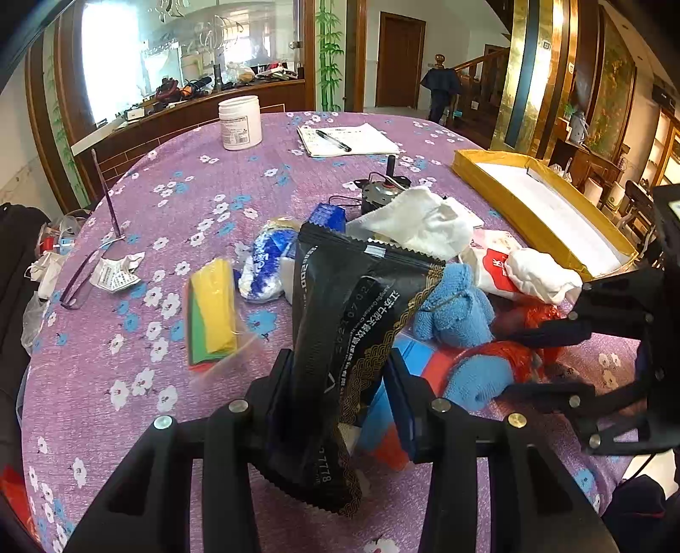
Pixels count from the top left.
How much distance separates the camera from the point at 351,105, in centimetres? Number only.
115.3
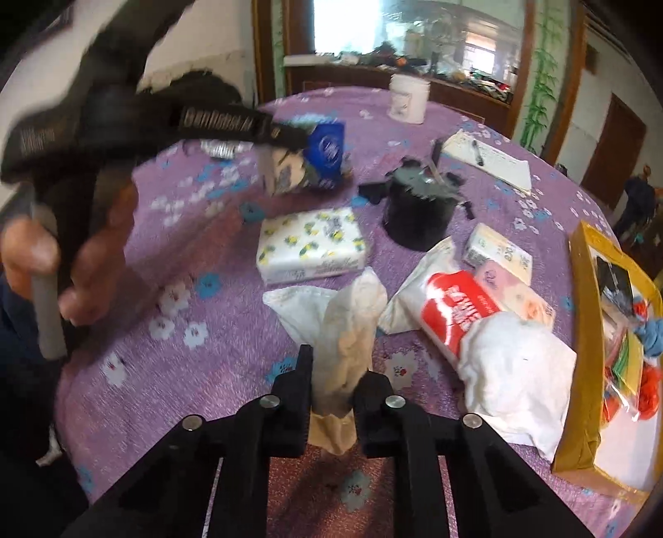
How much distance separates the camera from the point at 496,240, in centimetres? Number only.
19.1
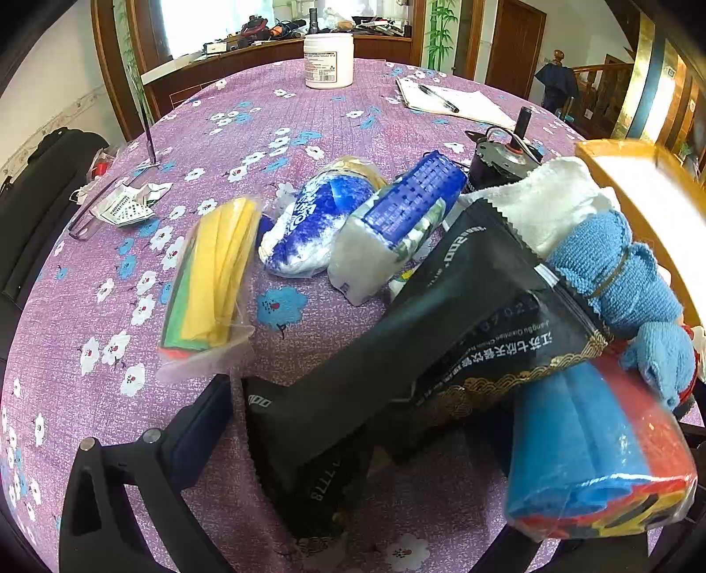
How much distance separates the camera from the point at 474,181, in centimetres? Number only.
14.0
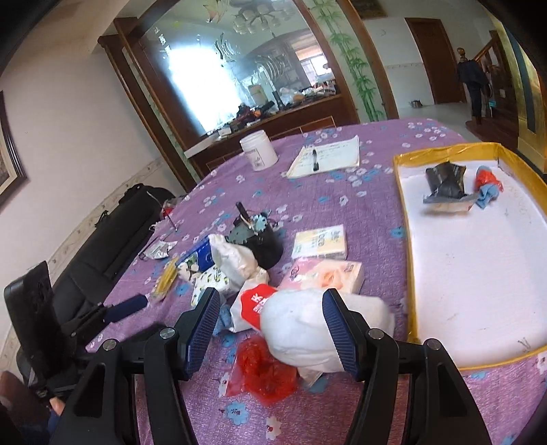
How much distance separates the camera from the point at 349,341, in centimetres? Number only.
7.4
